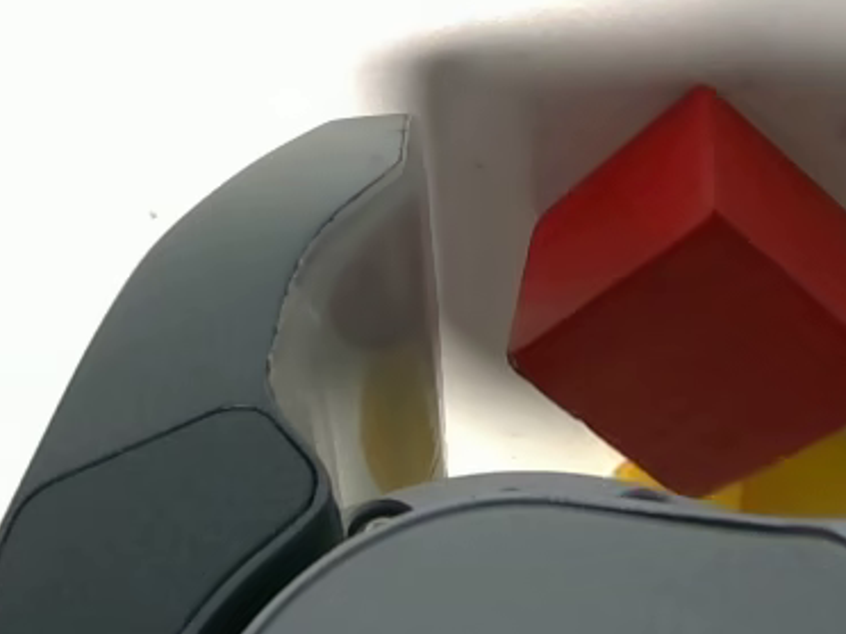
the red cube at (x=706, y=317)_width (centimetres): 5.4
